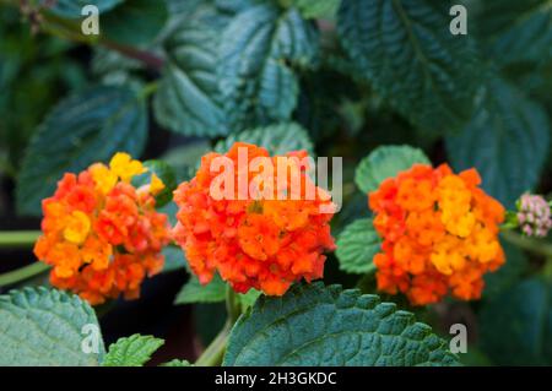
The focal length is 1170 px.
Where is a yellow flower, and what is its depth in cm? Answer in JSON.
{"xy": [125, 167], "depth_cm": 27.3}
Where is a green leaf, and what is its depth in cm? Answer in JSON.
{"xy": [331, 331], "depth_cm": 24.8}
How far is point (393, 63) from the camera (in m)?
0.33
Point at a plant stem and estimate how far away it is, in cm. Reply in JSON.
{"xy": [222, 335], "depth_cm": 28.3}
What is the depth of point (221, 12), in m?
0.35
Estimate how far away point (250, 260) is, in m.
0.24
